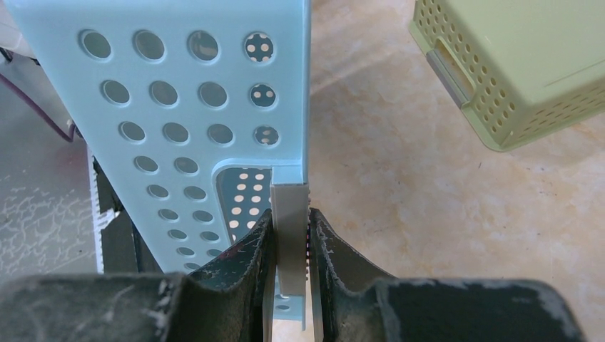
1. how far is the blue holed wall located at [192, 107] from the grey rim strip located at [290, 214] in real life
about 5.4 centimeters
2. Quick one: the blue holed wall located at [192, 107] nearer the lens than point [379, 123]?
yes
3. Of the grey rim strip located at [290, 214] and point [413, 204], which sits deeper in the scene?
point [413, 204]
4. what depth is point [56, 65] at
about 10.0 centimeters
